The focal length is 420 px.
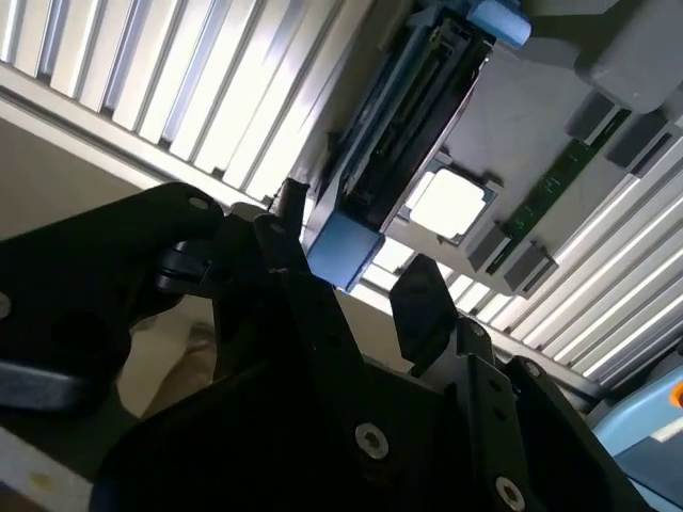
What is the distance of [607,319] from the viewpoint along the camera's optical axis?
36.3cm

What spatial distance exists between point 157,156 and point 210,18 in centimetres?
9.9

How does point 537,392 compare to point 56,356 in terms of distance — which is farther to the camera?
point 537,392

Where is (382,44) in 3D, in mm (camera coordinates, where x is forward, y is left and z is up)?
(247, -25, 123)

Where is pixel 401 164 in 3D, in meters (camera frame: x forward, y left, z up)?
(0.137, -0.020, 0.029)

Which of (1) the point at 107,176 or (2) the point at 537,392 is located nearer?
(2) the point at 537,392

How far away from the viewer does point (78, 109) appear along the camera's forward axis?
280 millimetres

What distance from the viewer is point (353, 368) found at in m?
0.08

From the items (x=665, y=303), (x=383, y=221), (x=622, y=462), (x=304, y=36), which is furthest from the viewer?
(x=622, y=462)

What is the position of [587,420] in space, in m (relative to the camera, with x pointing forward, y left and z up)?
(0.401, -0.238, -0.161)

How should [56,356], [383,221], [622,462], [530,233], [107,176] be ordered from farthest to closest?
[622,462] → [107,176] → [530,233] → [383,221] → [56,356]

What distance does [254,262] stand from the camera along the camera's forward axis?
104mm

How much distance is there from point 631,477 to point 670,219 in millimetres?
284

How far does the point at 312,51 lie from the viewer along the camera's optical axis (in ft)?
0.85

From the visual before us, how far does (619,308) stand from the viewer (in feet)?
1.17

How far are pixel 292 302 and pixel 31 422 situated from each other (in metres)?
0.05

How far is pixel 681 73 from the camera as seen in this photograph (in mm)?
131

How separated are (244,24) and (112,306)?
0.23 meters

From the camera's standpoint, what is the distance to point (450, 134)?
0.28m

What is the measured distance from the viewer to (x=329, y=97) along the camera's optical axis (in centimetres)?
26.9

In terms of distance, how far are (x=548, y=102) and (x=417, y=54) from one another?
0.17 meters

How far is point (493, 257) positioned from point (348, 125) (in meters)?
0.14

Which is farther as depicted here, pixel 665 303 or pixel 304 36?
pixel 665 303
